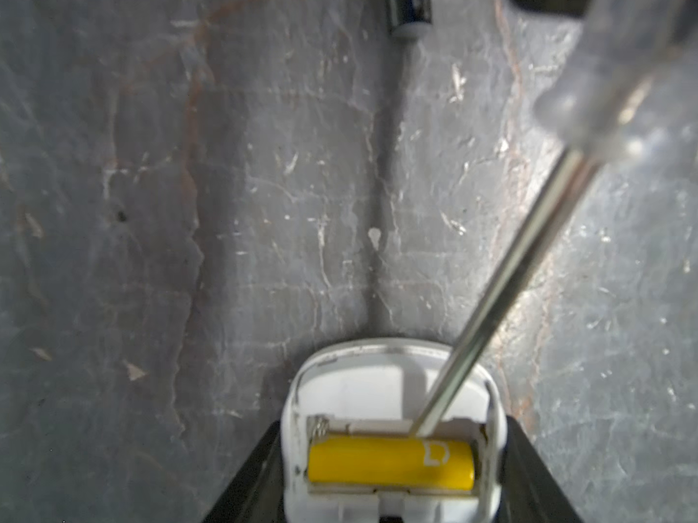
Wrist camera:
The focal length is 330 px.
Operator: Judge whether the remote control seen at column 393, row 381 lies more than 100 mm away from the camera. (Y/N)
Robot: N
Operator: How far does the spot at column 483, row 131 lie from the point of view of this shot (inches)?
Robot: roughly 3.0 in
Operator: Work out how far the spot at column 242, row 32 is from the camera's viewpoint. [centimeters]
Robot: roughly 7.7 cm
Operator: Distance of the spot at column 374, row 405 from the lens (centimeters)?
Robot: roughly 8.3 cm
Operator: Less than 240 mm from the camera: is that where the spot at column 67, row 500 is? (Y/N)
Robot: Y
